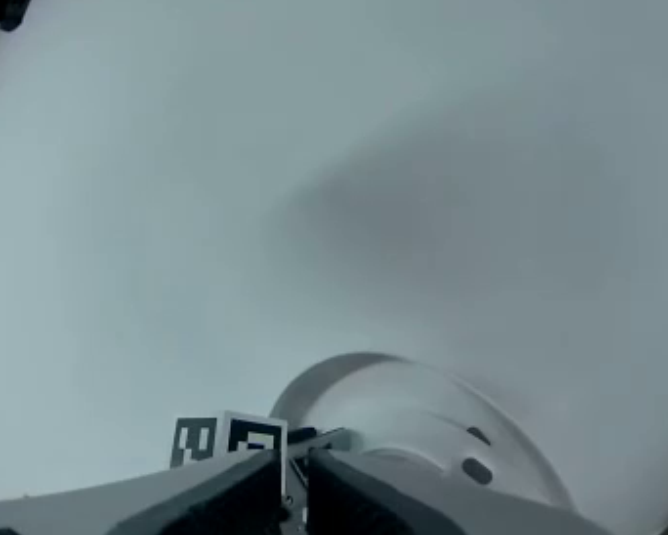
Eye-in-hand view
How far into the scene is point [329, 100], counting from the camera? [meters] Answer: Around 0.421 meters.
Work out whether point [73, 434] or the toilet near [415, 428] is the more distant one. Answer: Point [73, 434] is the farther one.
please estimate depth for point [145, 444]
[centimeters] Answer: 43.4 centimeters from the camera.
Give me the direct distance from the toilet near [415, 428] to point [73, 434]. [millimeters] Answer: Approximately 733 millimeters.
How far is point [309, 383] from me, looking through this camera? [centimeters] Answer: Around 36.7 centimeters.
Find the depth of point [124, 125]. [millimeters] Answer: I'd say 452 millimeters.
